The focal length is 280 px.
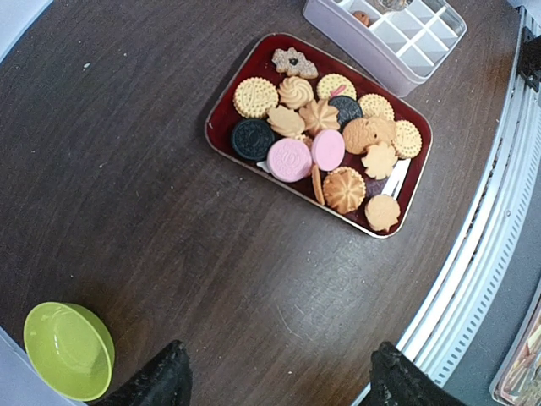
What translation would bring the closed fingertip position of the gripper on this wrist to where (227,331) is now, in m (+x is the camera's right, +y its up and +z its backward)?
(-0.055, -0.075, -0.192)

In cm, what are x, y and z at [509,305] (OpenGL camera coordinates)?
(37.9, -15.4, -34.3)

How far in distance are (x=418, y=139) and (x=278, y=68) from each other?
0.188 metres

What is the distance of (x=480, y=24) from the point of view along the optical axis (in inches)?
14.71

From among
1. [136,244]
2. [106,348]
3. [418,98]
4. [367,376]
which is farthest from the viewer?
[418,98]

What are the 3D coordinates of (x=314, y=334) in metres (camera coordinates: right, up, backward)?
(0.040, -0.138, -0.298)

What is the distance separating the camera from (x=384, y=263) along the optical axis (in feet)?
1.029

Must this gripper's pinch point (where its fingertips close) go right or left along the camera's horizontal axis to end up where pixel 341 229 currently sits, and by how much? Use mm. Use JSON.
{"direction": "right", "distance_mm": 68}

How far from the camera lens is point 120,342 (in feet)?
0.873

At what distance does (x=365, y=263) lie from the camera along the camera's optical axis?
0.310 meters

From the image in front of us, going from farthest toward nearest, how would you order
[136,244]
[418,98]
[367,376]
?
[418,98] → [367,376] → [136,244]

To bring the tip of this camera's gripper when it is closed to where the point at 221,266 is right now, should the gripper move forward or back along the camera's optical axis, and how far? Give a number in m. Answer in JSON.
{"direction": "forward", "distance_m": 0.195}

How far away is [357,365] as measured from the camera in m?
0.304

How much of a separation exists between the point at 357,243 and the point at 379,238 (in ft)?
0.094

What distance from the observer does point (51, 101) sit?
265 mm

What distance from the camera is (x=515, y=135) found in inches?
14.35

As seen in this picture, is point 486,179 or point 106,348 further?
point 486,179

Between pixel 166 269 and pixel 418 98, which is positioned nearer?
pixel 166 269

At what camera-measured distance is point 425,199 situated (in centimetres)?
32.6

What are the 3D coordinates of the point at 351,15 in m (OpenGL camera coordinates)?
(0.083, 0.222, -0.264)

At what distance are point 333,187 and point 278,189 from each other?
0.190 feet

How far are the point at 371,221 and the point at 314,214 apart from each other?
0.063m

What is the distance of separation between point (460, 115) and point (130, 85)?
44.6 cm

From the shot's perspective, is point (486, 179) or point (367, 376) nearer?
point (367, 376)

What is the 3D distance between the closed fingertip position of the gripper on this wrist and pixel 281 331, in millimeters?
215

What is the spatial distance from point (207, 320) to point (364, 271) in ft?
0.599

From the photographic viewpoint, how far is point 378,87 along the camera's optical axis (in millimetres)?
305
